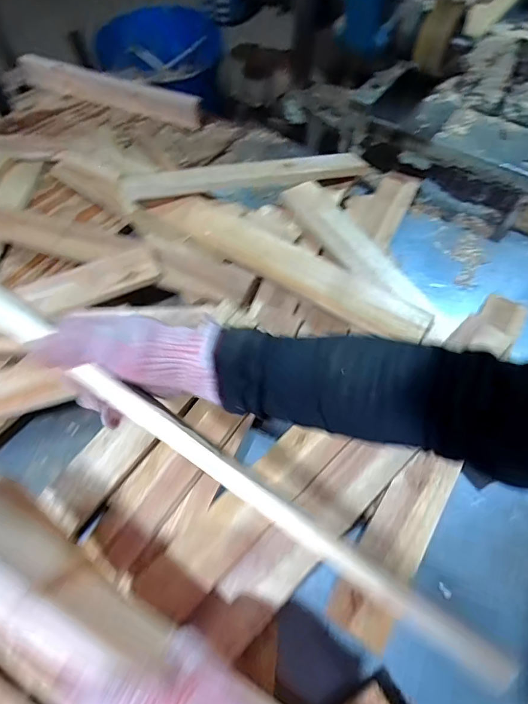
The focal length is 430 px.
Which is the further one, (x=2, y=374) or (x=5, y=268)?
(x=5, y=268)

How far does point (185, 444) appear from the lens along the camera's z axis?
0.309 meters

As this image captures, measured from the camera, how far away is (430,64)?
32.70 inches

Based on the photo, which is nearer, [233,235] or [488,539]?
[488,539]

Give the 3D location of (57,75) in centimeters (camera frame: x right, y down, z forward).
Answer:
(-49.1, -65.6, 99.1)

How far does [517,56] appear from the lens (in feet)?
2.773

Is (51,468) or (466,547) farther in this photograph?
(51,468)

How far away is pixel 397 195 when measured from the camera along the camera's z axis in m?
0.760

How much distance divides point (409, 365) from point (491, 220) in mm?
596

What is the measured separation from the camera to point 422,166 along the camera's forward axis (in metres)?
0.763

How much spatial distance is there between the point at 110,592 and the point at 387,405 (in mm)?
287

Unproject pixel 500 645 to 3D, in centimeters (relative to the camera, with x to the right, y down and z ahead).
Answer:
(25.2, 31.3, 46.3)

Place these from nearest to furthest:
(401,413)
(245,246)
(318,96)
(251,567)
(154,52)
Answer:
(401,413)
(251,567)
(245,246)
(318,96)
(154,52)

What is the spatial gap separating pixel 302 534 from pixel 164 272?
430 millimetres

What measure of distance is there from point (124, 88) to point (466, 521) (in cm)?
105.3

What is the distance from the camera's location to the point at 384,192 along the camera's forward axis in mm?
763

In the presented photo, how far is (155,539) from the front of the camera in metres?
0.459

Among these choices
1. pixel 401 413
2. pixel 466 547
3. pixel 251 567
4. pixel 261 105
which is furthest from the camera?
pixel 261 105

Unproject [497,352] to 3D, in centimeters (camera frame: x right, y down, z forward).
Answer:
(29.2, 0.0, 53.8)

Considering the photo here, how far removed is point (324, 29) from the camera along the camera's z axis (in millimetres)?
834

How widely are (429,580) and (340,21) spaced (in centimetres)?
93.9

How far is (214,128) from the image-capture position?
91.0 centimetres

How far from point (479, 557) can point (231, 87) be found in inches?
53.36
